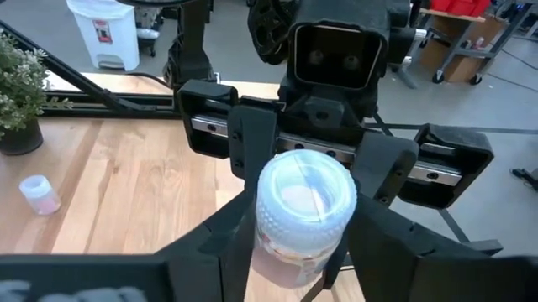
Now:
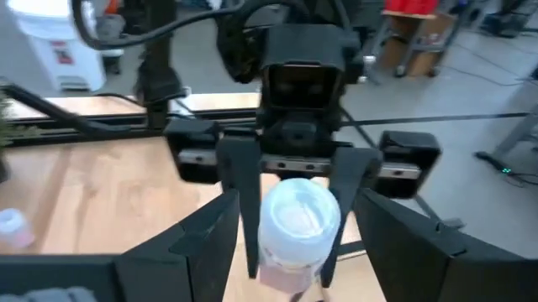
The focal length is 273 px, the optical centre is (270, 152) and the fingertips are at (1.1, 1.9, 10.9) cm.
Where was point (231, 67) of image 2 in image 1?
[261, 45]
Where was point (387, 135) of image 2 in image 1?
[428, 129]
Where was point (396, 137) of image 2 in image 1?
[438, 131]
